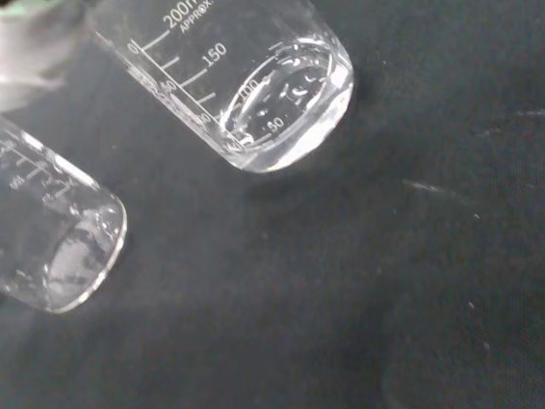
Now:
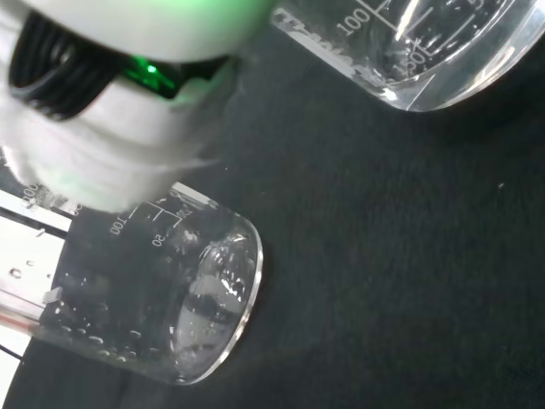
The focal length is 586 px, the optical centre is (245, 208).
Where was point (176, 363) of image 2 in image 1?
[46, 295]
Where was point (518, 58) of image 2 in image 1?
[300, 154]
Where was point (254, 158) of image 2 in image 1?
[137, 146]
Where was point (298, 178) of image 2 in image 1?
[163, 178]
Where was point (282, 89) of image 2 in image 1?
hidden
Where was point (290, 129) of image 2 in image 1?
[167, 134]
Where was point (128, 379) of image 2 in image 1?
[4, 296]
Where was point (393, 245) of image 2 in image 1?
[205, 250]
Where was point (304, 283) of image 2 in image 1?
[148, 259]
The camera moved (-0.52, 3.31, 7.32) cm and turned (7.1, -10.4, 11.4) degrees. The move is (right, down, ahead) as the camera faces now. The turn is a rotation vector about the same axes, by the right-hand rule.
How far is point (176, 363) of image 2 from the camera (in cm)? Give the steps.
In image 1: (46, 295)
Lens distortion: small
Corrected for the turn = (46, 295) rotated by (-7.1, 10.4, -11.4) degrees = (182, 393)
Parallax in y = 393 - 363 = 30 px
Pixels from centre = 393 - 208 = 185 px
Depth = (focal length * move down - pixels from centre * move ahead) / parallax = (586 * 3.31 - 185 * 7.32) / 30 = (1939.66 - 1354.2) / 30 = 585.46 / 30 = 19.5 cm
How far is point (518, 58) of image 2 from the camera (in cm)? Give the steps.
In image 1: (300, 154)
Lens distortion: small
Corrected for the turn = (300, 154) rotated by (-7.1, 10.4, -11.4) degrees = (404, 205)
Parallax in y = 205 - 58 = 147 px
Pixels from centre = 205 - 208 = -3 px
Depth = (focal length * move down - pixels from centre * move ahead) / parallax = (586 * 3.31 - (-3) * 7.32) / 147 = (1939.66 - (-21.96)) / 147 = 1961.62 / 147 = 13.3 cm
